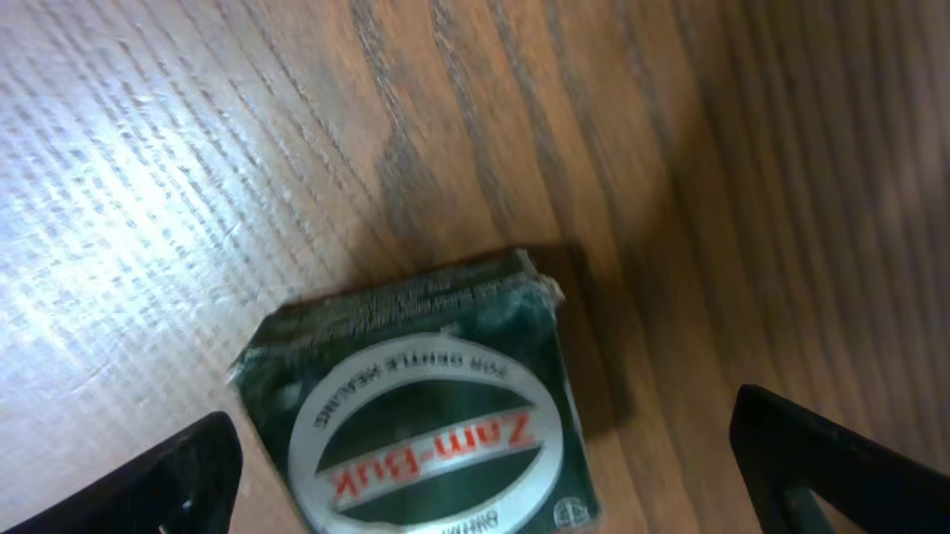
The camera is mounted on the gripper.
Operator: how much to nudge the hand left or right for the green Zam-Buk box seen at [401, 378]
Robot: Left: 0.5 in
Operator: vertical gripper-frame offset to the green Zam-Buk box?
Robot: Up: 0.6 in
Operator: What's the distance to the green Zam-Buk box from the camera position?
Robot: 3.5 in
